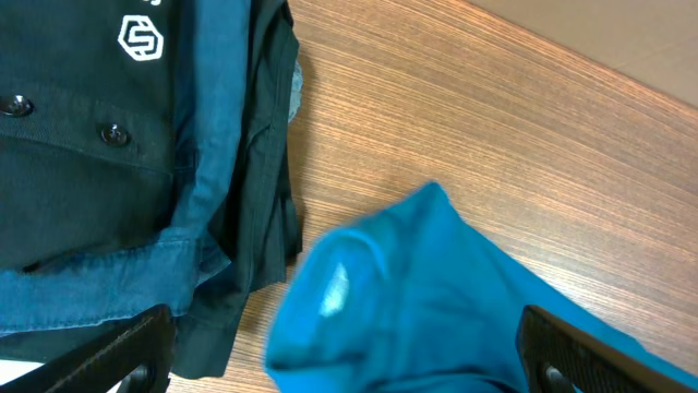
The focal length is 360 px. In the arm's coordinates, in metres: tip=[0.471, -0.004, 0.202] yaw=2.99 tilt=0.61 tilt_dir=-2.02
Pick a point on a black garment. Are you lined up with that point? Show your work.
Black garment: at (65, 120)
Going straight down, the gripper lands at: (297, 265)
Offset right in the image ≈ -0.118 m
Offset up in the image ≈ 0.076 m
Image right, in the arm's axes = (cos(yaw), sin(yaw)) = (cos(2.99), sin(2.99)) = (-0.989, 0.151)
Image up, in the arm's axes = (-sin(yaw), cos(yaw)) = (-0.151, -0.989)
Move = offset right × image right + offset up × image up = -0.118 × (-0.989, 0.151) + 0.076 × (-0.151, -0.989) = (0.105, -0.093) m
Target = tip + move = (0.471, -0.004) + (0.105, -0.093) = (0.576, -0.097) m
Distance to move = √(0.105² + (-0.093)²) = 0.140 m
Lined up (within 0.02 m)? 0.140 ≥ 0.02, so no
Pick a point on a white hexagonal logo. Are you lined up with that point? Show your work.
White hexagonal logo: at (141, 39)
Going straight down, the gripper lands at: (297, 265)
Offset right in the image ≈ -0.094 m
Offset up in the image ≈ 0.126 m
Image right, in the arm's axes = (cos(yaw), sin(yaw)) = (cos(2.99), sin(2.99)) = (-0.989, 0.151)
Image up, in the arm's axes = (-sin(yaw), cos(yaw)) = (-0.151, -0.989)
Move = offset right × image right + offset up × image up = -0.094 × (-0.989, 0.151) + 0.126 × (-0.151, -0.989) = (0.074, -0.139) m
Target = tip + move = (0.471, -0.004) + (0.074, -0.139) = (0.545, -0.143) m
Distance to move = √(0.074² + (-0.139)²) = 0.157 m
Lined up (within 0.02 m)? 0.157 ≥ 0.02, so no
